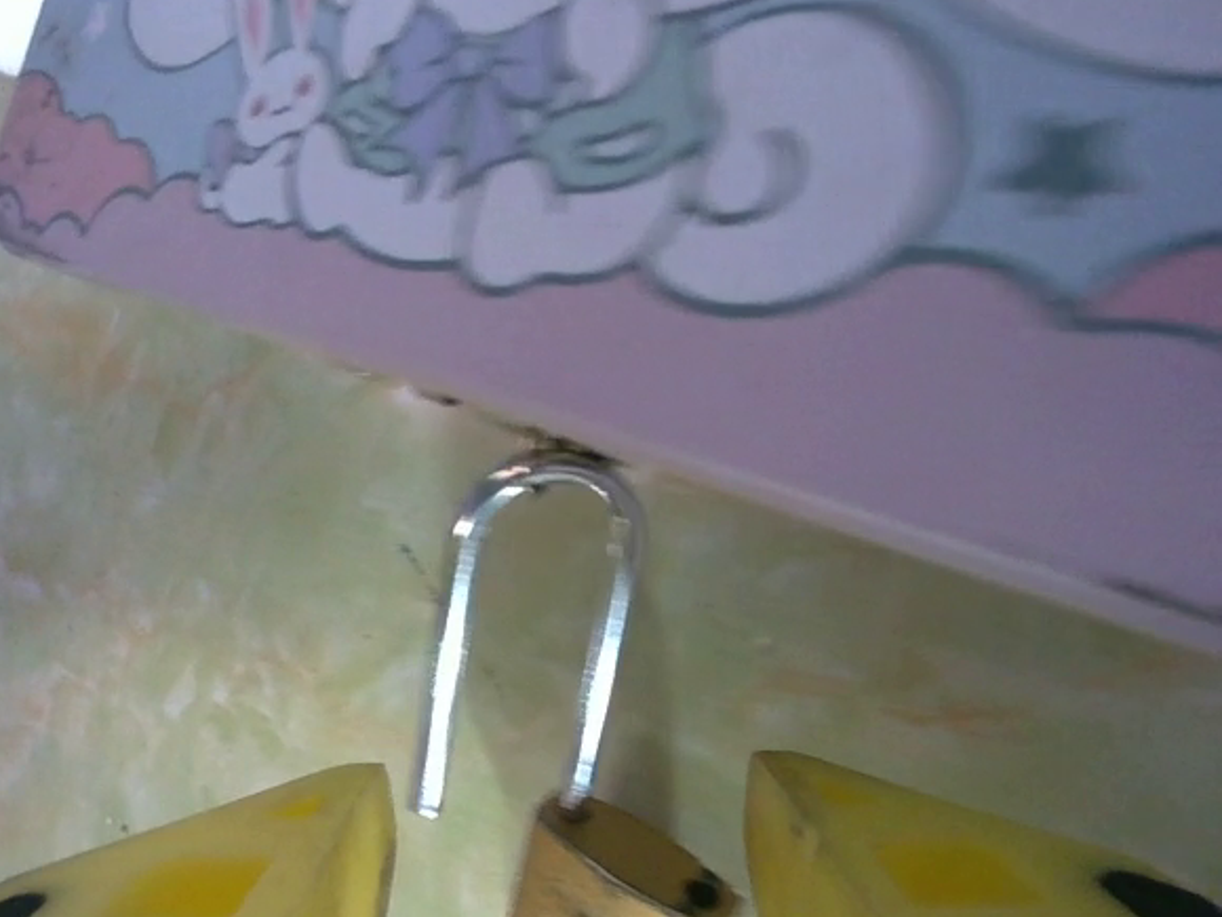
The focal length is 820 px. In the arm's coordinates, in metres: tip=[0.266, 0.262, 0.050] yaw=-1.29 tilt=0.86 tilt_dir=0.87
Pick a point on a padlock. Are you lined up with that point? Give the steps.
Padlock: pixel (616, 905)
Going straight down, the gripper lands at: (706, 765)
Gap right in the picture ≈ -0.006 m
Gap up in the picture ≈ -0.017 m
Picture right, in the arm's axes = (cos(yaw), sin(yaw)) = (cos(-1.29), sin(-1.29)) = (0.277, -0.961)
Picture up, in the arm's axes = (-sin(yaw), cos(yaw)) = (0.961, 0.277)
Move = gap right × picture right + gap up × picture up = -0.006 × (0.277, -0.961) + (-0.017) × (0.961, 0.277) = (-0.018, 0.001) m
New position = tip + move = (0.266, 0.262) + (-0.018, 0.001) = (0.248, 0.263) m
Distance to move = √((-0.018)² + 0.001²) = 0.018 m
Lined up (within 0.02 m)? 0.018 < 0.02, so yes
